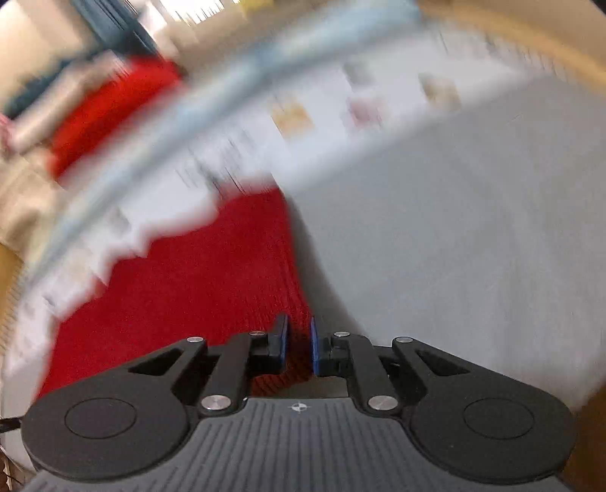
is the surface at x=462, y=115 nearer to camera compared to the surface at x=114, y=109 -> Yes.
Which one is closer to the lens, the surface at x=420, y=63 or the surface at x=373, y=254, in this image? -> The surface at x=373, y=254.
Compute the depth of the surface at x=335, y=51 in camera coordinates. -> 61.1 cm.
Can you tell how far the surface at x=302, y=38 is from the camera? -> 68.0 cm.
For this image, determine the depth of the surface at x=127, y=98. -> 66.5 cm.
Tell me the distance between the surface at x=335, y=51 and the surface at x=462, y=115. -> 45.2 cm.
